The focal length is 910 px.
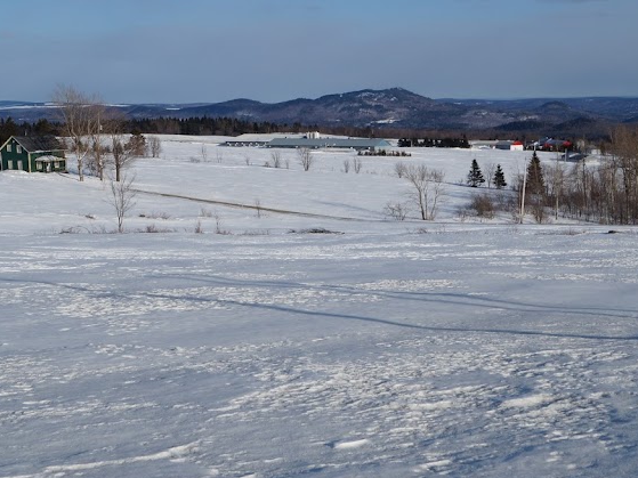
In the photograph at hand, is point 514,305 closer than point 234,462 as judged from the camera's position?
No

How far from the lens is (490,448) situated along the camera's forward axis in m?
9.08

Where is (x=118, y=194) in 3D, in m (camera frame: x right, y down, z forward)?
(-14.92, -3.28, 67.82)

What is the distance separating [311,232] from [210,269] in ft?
67.5

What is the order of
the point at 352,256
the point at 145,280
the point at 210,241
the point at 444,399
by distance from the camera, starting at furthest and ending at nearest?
the point at 210,241 → the point at 352,256 → the point at 145,280 → the point at 444,399

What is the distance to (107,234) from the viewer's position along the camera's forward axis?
141ft

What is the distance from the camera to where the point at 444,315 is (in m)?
17.9

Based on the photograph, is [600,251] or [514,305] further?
[600,251]

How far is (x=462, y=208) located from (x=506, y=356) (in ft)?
196

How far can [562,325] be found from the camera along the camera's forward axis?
16175 millimetres

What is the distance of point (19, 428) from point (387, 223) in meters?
44.6

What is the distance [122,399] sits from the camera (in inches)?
460

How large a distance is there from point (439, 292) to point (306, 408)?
10.7m

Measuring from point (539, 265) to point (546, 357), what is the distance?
47.4ft

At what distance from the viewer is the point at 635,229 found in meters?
45.4

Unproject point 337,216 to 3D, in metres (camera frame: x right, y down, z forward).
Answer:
(1.33, -1.63, 66.05)

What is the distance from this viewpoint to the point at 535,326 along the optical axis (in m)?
16.2

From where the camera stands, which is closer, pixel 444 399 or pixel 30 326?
pixel 444 399

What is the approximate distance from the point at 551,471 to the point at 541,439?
1.00 meters

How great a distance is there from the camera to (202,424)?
1032cm

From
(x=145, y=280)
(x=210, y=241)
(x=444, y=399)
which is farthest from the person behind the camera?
(x=210, y=241)

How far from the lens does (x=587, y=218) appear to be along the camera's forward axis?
70667 millimetres

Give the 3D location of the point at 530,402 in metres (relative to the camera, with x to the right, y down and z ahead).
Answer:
(2.54, 1.96, 10.81)
